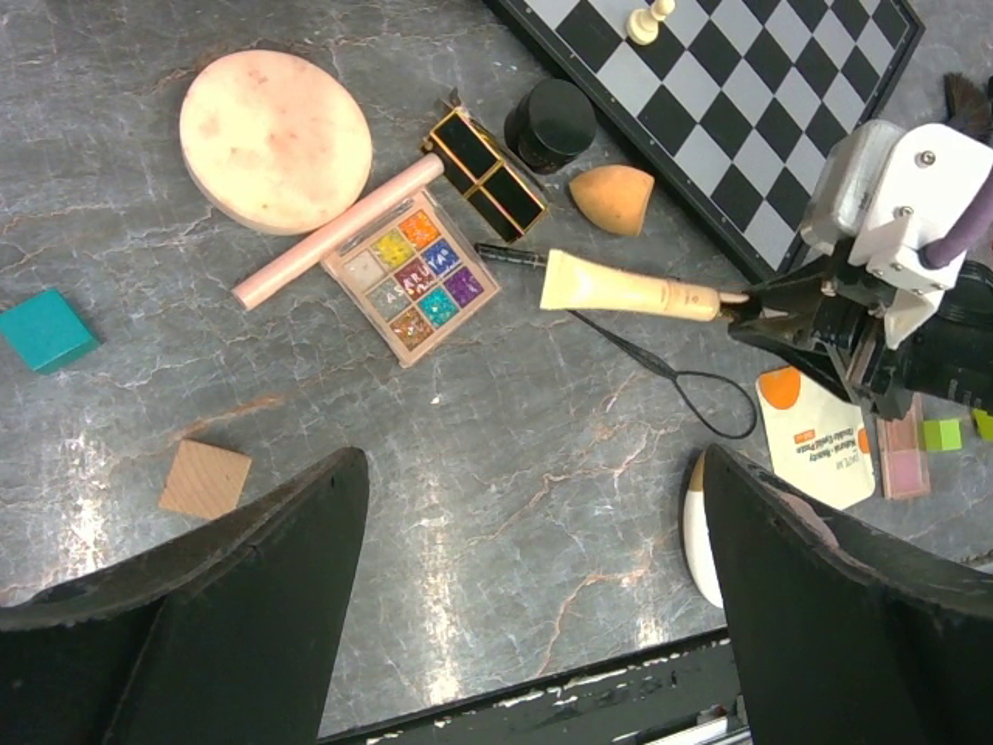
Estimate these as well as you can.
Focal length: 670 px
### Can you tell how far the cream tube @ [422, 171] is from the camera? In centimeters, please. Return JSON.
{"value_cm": 35.6}

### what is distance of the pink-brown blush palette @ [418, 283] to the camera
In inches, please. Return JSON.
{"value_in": 14.1}

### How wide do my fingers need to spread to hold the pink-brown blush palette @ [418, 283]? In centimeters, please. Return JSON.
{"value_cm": 7.1}

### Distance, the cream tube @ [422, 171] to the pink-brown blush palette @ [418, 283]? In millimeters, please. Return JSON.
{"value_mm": 59}

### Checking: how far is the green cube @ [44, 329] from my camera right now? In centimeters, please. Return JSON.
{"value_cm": 26.7}

